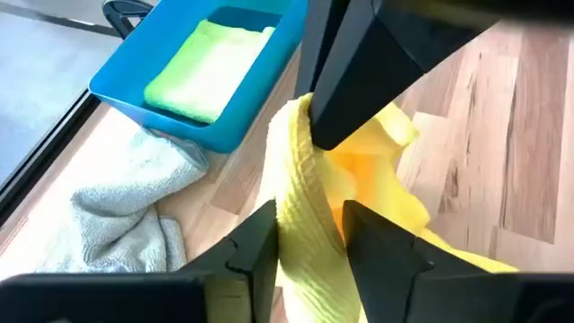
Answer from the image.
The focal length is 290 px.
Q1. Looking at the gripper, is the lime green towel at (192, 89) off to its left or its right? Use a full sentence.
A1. For alignment with the lime green towel at (192, 89), the direction of travel is left.

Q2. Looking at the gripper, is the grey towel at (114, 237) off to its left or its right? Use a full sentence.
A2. For alignment with the grey towel at (114, 237), the direction of travel is left.

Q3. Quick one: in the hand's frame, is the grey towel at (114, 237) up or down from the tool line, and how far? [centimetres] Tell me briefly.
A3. Move the gripper 10.1 cm down.

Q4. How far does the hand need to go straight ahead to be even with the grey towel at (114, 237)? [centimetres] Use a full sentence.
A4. The grey towel at (114, 237) lies ahead of the gripper tips, along the gripper axis, by 13.3 cm.

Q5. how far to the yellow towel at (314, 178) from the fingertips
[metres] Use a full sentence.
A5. The gap between the jaw tips and the yellow towel at (314, 178) is about 0.025 m.

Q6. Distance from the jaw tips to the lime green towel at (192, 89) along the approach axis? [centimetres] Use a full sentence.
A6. The gripper's remaining advance to be level with the lime green towel at (192, 89) is 27.8 cm.

